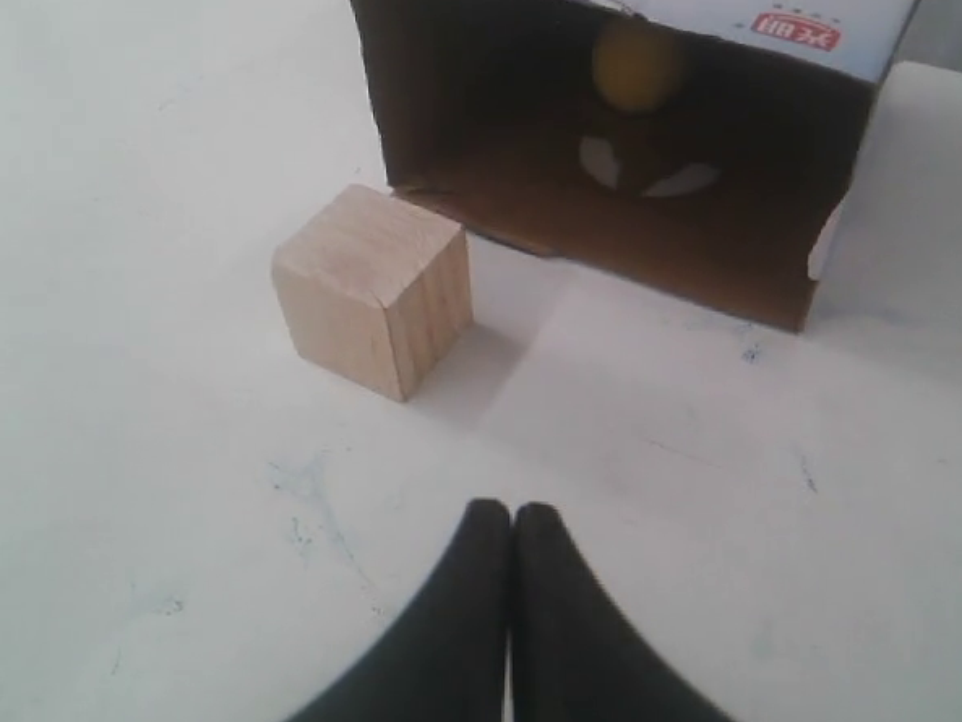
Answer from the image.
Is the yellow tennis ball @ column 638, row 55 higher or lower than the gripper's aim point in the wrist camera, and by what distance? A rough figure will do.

3 inches up

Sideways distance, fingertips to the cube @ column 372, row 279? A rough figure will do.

2 inches left

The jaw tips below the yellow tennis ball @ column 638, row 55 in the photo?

yep

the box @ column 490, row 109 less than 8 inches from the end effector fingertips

nope

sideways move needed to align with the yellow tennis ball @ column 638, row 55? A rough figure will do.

3 inches right

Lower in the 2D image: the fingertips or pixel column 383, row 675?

pixel column 383, row 675

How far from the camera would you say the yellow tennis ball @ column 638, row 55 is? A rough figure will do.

19 inches

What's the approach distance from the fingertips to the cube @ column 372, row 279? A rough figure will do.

8 inches

